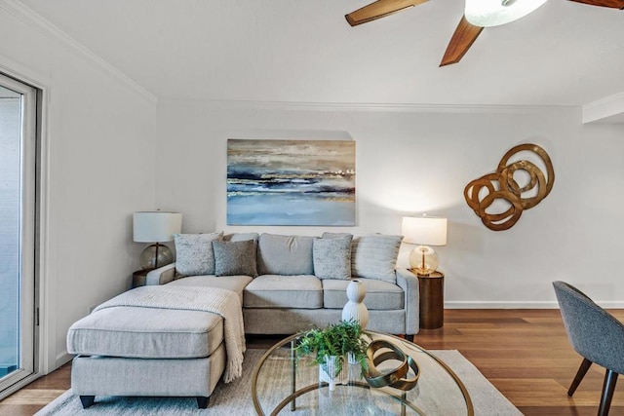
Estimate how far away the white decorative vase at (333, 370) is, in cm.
153.2
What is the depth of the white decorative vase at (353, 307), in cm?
201.6
